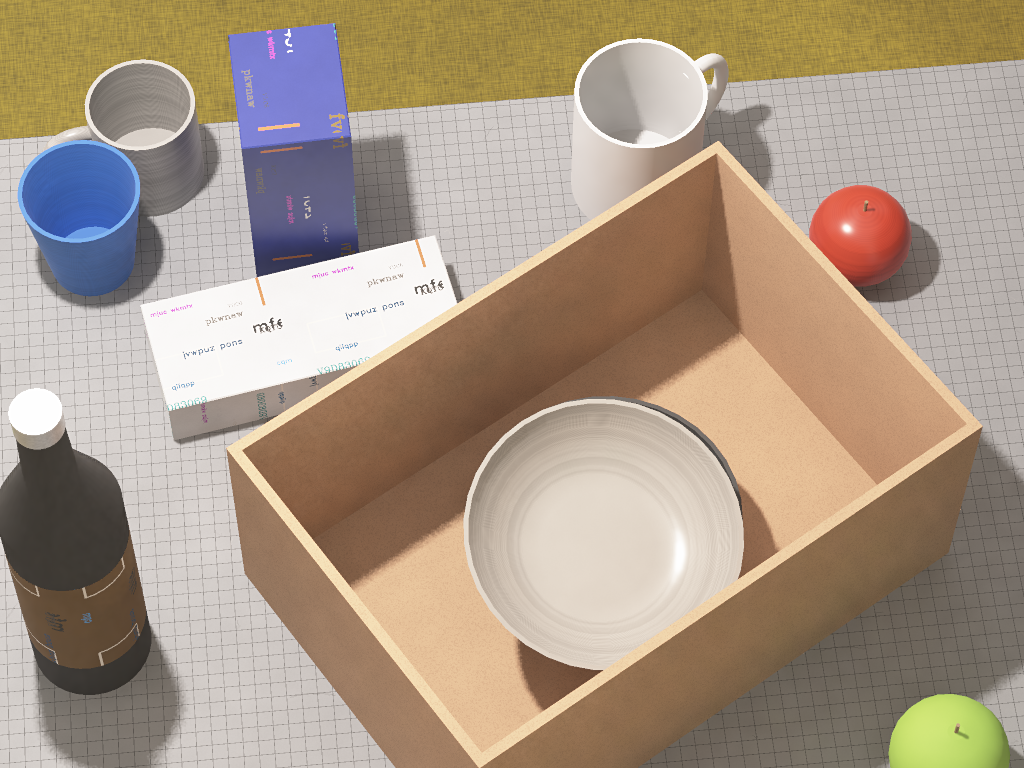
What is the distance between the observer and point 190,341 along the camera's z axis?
84.38 inches

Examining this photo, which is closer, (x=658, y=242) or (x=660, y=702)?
(x=660, y=702)

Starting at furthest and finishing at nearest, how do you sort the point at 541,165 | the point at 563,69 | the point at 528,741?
the point at 563,69
the point at 541,165
the point at 528,741

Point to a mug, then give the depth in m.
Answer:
(147, 130), 2.272 m

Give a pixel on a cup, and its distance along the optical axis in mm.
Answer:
(83, 214), 2221 mm

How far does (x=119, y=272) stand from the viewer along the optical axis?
2.193 m

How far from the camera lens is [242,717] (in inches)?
80.83

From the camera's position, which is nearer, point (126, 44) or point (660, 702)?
point (660, 702)

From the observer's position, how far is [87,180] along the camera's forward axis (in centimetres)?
219.4

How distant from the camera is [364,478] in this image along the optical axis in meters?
2.095

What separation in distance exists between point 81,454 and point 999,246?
69.3 cm

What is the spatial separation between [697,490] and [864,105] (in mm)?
387

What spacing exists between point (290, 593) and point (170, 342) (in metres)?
0.218

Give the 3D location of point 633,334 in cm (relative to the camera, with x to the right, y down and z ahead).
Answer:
(8.3, -3.4, 219.3)

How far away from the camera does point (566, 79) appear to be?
3061mm

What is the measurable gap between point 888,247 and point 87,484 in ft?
1.955

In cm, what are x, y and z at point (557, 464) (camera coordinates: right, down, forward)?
(2.9, 5.1, 204.8)

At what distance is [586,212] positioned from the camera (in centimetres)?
223.9

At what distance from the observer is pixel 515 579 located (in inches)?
79.54
